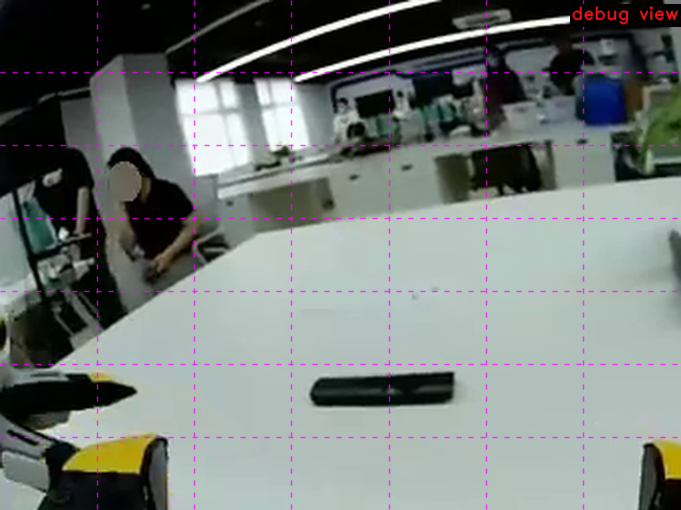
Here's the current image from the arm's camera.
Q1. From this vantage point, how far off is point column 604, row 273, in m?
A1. Roughly 0.50 metres.

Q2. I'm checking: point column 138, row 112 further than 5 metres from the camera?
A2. Nope.

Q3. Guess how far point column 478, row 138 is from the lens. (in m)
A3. Roughly 2.80 metres.

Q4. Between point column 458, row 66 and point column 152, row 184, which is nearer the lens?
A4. Point column 152, row 184.

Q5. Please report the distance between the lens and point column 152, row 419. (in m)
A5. Roughly 0.46 metres.

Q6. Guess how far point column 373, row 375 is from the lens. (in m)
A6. Roughly 0.43 metres.

